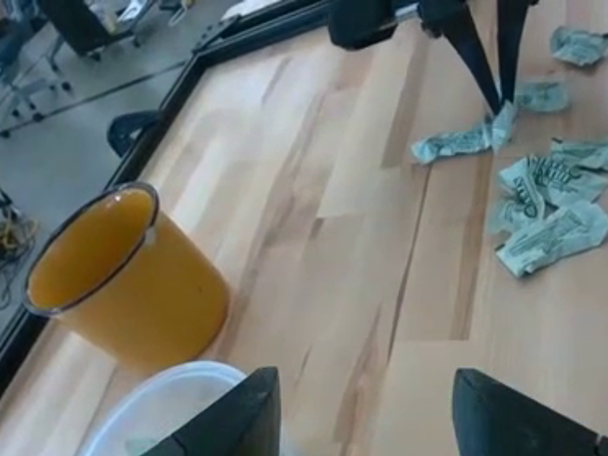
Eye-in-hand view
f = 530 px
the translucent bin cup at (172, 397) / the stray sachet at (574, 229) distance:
9 inches
